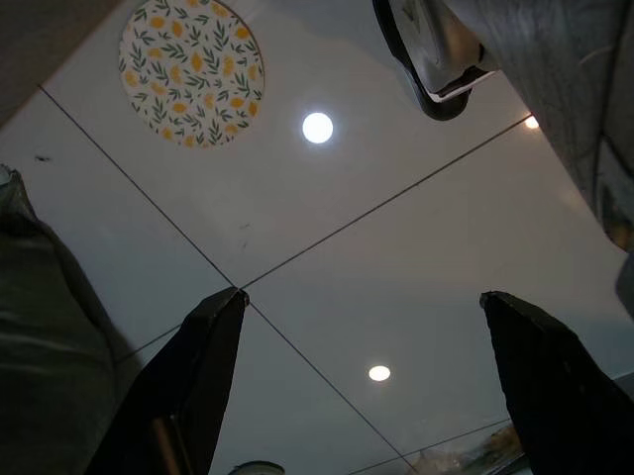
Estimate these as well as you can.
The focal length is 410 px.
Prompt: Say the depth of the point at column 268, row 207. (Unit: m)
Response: approximately 0.642 metres

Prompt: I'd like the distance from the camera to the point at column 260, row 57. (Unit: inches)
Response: approximately 21.1 inches

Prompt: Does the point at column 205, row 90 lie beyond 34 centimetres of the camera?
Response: yes

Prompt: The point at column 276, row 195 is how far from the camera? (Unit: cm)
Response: approximately 63.2 centimetres

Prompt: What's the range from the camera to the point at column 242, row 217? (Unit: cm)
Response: approximately 65.3 centimetres

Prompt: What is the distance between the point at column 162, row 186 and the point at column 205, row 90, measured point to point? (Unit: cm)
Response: approximately 17.0 centimetres

